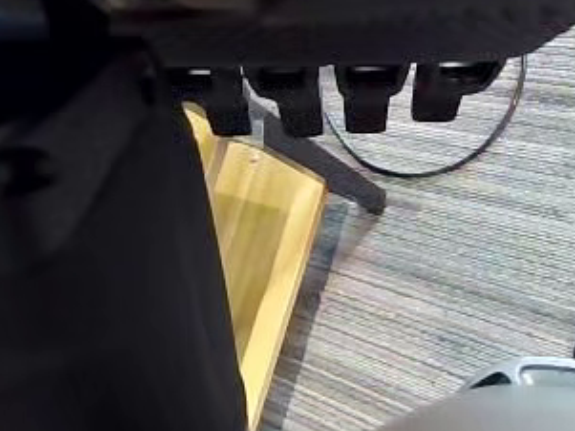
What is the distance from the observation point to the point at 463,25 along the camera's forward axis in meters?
0.067

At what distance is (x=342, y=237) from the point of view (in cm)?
64.0

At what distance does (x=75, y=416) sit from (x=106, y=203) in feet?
0.063

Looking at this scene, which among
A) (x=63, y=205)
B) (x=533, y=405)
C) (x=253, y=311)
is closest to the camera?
(x=63, y=205)

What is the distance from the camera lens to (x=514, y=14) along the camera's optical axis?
64 millimetres

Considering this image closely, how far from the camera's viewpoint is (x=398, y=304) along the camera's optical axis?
0.596 meters

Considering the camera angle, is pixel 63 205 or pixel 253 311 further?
pixel 253 311

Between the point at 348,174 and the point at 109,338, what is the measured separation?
0.496 meters

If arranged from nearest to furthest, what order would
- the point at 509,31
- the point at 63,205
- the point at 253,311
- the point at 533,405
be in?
1. the point at 63,205
2. the point at 509,31
3. the point at 533,405
4. the point at 253,311

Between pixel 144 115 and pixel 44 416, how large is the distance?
30 millimetres

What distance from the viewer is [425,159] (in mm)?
610

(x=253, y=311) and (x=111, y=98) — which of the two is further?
(x=253, y=311)

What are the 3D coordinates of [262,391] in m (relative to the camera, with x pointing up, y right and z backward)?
(-0.172, -0.024, -0.558)

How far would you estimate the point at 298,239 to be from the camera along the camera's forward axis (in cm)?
55.5

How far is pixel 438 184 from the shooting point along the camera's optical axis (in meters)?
0.599

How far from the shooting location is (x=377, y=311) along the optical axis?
1.984ft

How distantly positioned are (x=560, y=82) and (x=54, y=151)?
600mm

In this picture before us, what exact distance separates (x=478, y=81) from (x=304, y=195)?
1.485ft

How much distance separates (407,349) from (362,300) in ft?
0.234

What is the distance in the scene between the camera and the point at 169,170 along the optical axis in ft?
0.201

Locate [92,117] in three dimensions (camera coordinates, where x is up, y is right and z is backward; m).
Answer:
(0.009, -0.018, -0.054)

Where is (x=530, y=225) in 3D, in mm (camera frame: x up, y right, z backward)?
(-11, 236, -548)
